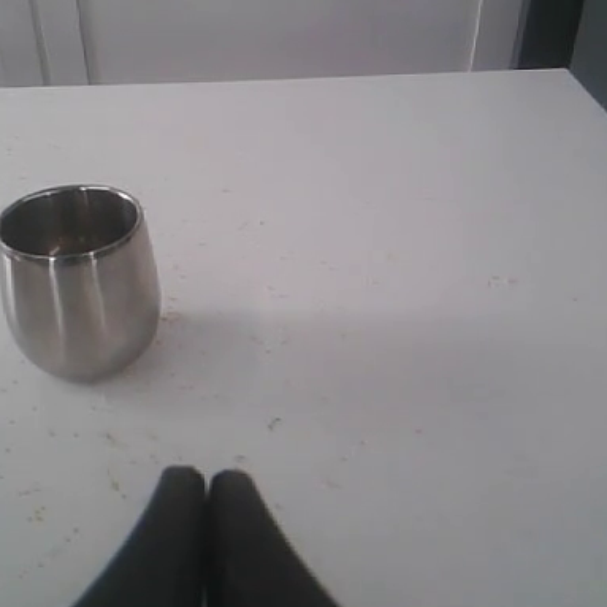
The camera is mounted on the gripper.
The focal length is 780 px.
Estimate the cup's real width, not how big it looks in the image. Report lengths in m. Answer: 0.074 m
